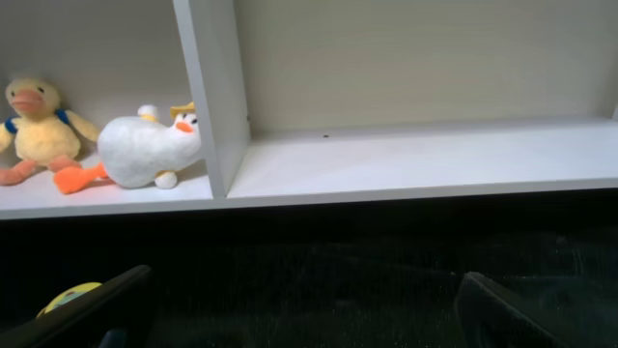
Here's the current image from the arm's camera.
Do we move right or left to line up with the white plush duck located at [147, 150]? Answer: left
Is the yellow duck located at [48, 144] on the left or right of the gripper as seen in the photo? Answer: left
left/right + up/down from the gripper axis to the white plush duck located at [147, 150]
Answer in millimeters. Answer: left: 164 millimeters; down: 52 millimeters
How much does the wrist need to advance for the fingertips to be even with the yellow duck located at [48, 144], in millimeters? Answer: around 275 millimeters
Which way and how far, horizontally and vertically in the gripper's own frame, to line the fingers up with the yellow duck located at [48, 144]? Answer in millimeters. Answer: left: 320 millimeters; down: 72 millimeters
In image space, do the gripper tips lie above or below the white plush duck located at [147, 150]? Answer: below
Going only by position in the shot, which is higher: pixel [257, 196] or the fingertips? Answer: pixel [257, 196]
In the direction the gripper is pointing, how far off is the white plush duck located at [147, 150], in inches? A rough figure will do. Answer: around 8 inches
